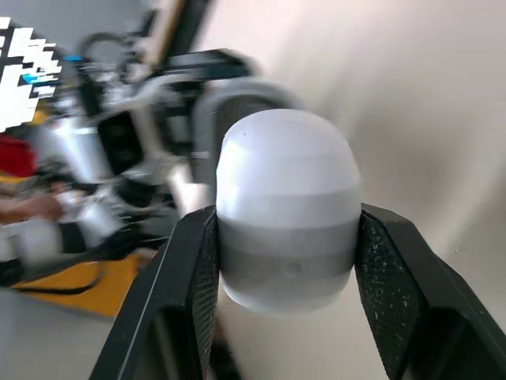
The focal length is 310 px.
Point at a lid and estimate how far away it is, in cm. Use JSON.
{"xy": [284, 206], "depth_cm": 7.7}
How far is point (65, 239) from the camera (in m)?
0.374
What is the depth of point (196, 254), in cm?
6.6
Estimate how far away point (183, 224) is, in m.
0.081
